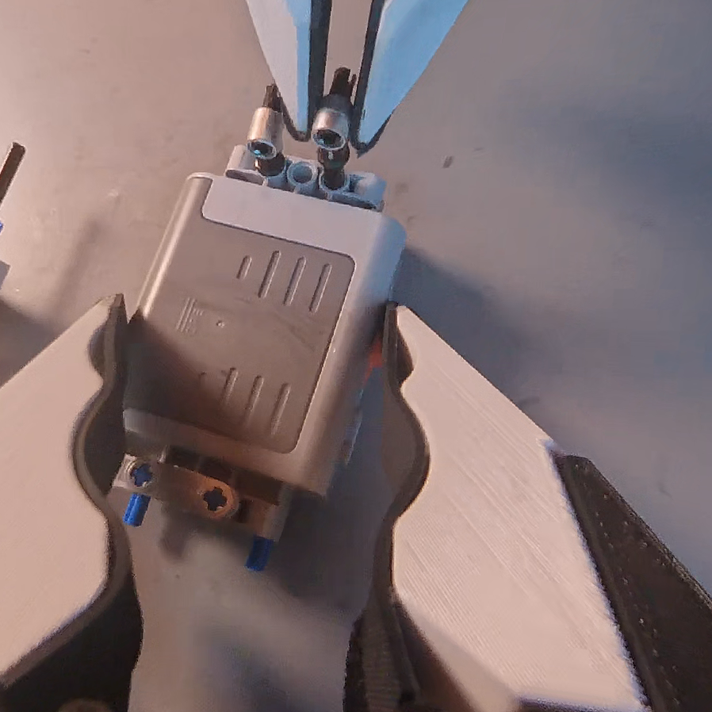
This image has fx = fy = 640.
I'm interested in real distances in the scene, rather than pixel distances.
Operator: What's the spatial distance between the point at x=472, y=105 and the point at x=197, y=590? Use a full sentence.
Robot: In the real scene, the point at x=472, y=105 and the point at x=197, y=590 are separated by 155 mm, point to point.
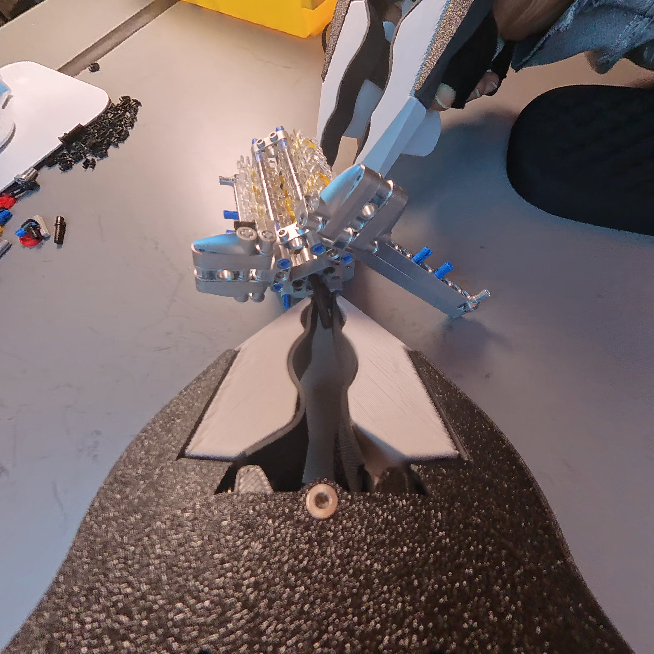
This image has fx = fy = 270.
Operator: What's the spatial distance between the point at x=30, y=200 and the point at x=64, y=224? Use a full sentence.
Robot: In the real scene, the point at x=30, y=200 and the point at x=64, y=224 are separated by 50 mm, point to point.
